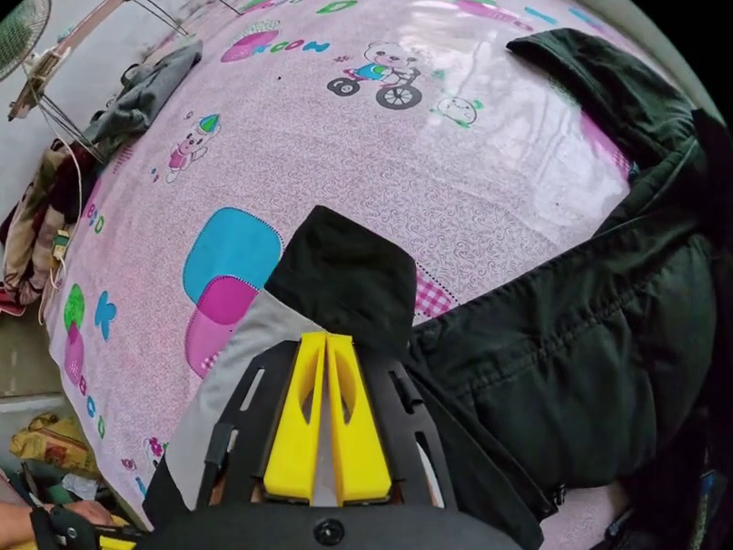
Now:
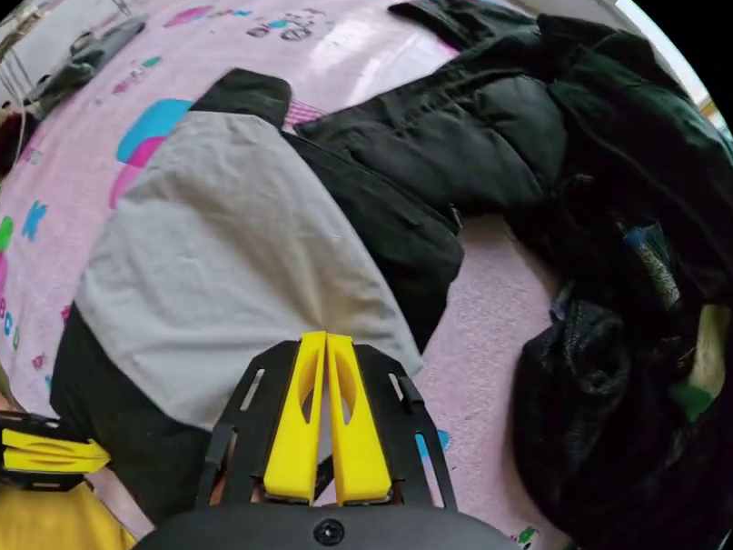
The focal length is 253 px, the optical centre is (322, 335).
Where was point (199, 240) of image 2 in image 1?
hidden
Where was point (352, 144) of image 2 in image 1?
[484, 392]
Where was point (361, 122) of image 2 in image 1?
[502, 339]
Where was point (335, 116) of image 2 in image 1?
[469, 321]
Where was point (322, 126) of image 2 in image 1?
[451, 344]
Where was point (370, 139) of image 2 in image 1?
[507, 383]
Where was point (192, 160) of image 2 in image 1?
hidden
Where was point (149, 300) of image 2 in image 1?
hidden
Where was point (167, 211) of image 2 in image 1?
hidden
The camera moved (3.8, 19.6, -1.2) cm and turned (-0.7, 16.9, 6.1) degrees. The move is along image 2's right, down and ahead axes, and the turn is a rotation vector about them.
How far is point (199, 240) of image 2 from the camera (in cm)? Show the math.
Same point in image 1: hidden, so can't triangulate
Estimated depth: about 15.6 cm
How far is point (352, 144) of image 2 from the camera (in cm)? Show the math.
Same point in image 1: (484, 392)
Lens distortion: too large to triangulate
Estimated depth: about 18.7 cm
